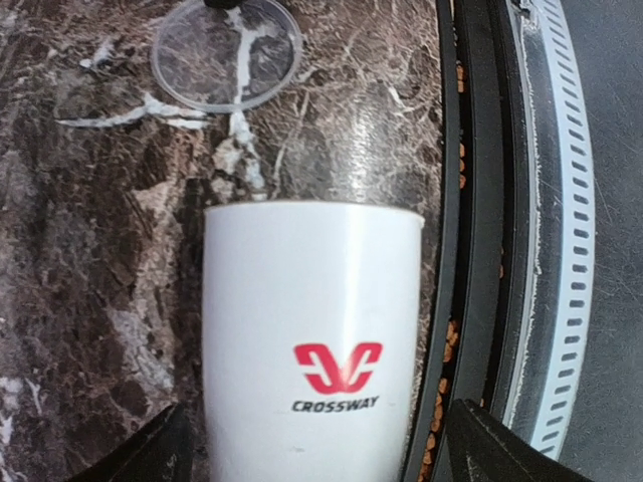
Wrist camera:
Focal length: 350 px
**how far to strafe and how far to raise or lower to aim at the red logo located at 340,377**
The offset is 4 millimetres to the right and 30 millimetres up.

